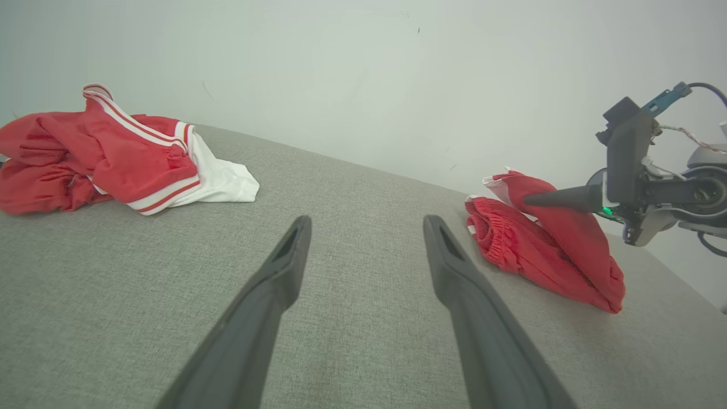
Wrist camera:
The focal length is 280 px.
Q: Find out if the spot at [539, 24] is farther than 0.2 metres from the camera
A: yes
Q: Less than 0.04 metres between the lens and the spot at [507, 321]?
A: no
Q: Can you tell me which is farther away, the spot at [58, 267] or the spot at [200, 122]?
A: For the spot at [58, 267] versus the spot at [200, 122], the deeper object is the spot at [200, 122].
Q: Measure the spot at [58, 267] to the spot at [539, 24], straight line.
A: The direct distance between the spot at [58, 267] and the spot at [539, 24] works out to 0.797 metres.
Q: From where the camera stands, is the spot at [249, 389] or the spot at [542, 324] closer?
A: Depth-wise, of the spot at [249, 389] and the spot at [542, 324], the nearer is the spot at [249, 389].
